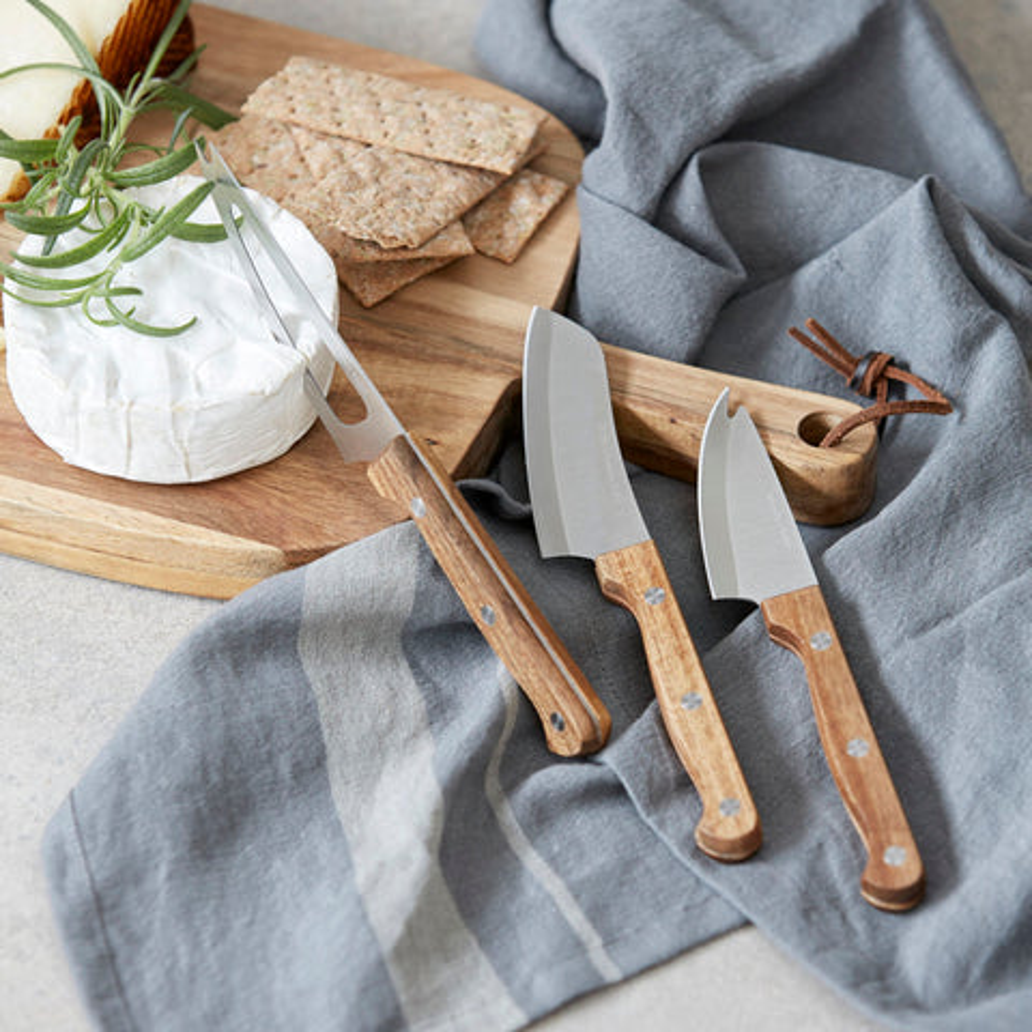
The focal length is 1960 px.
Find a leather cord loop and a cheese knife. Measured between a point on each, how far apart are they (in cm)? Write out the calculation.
Leather cord loop: at (867, 381), depth ~ 61.0 cm
Cheese knife: at (422, 495), depth ~ 54.4 cm
Gap in the image plane ~ 14.0 cm
Depth gap = 61.0 - 54.4 = 6.6 cm
Straight-line distance = sqrt(gap in the image plane**2 + depth gap**2) = sqrt(14.0**2 + 6.6**2) = 15.5 cm
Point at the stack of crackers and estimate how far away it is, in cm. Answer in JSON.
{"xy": [390, 170], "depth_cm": 62.9}
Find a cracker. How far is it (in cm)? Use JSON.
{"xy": [398, 115], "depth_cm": 64.9}
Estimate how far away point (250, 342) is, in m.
0.560
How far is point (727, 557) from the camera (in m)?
0.554
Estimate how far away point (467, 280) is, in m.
0.638
